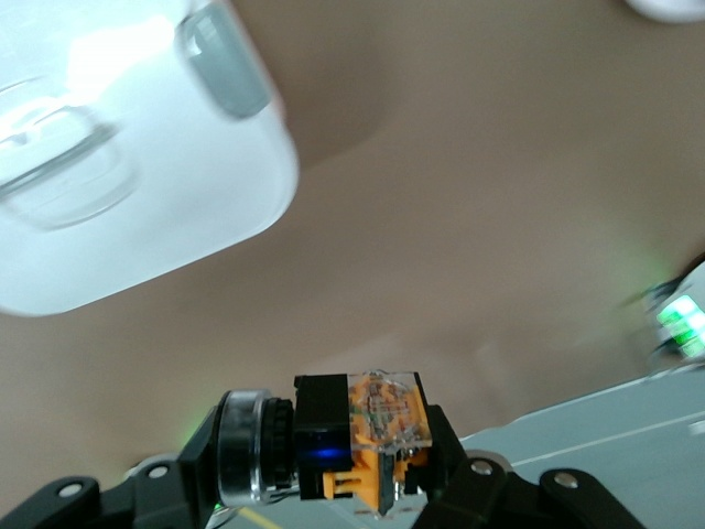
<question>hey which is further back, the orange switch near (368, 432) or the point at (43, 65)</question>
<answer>The point at (43, 65)</answer>
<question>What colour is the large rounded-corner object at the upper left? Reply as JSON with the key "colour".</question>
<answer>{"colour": "white"}</answer>
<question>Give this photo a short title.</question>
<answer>Gripper holding a small part</answer>
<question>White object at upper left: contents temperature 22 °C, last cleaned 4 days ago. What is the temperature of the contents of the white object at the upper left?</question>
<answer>The contents are at 22 °C.</answer>
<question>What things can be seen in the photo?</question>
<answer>There are black gripper fingers, an orange and black part with a clear cover, a white object with a grey tab, a glowing green light and a brown surface.</answer>
